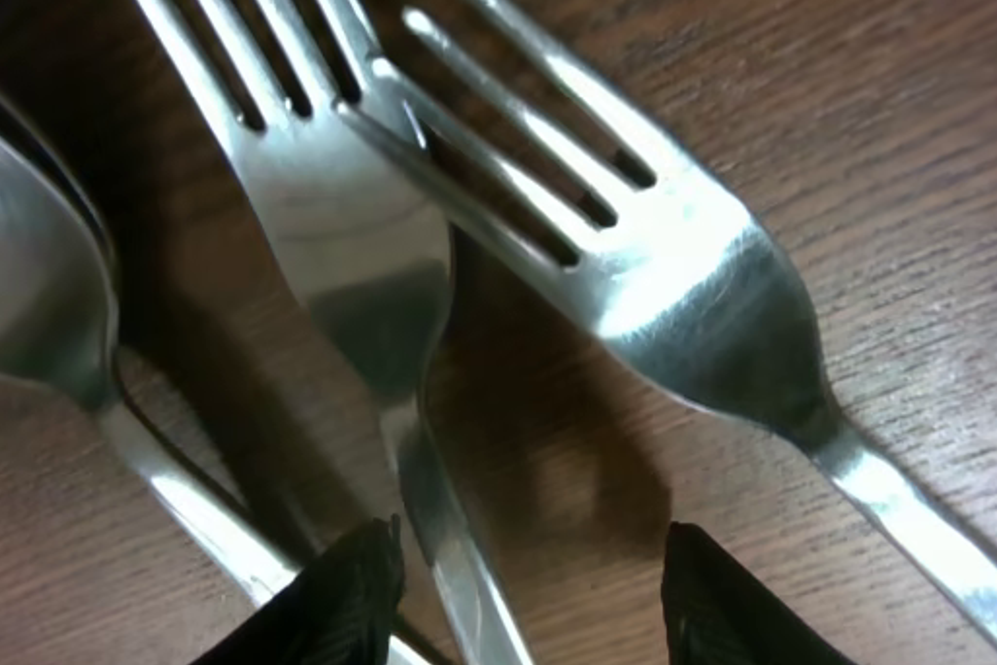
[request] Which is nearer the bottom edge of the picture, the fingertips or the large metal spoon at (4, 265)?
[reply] the fingertips
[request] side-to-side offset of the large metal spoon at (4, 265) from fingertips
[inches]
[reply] 2.6 left
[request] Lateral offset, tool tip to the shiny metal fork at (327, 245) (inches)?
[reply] 1.0 left
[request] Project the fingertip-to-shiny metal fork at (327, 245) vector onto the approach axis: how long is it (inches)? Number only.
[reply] 0.4
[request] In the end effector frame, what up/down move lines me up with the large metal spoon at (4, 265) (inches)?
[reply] 1.7 up
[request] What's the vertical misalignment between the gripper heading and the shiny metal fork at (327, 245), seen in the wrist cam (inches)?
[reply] 1.8 up
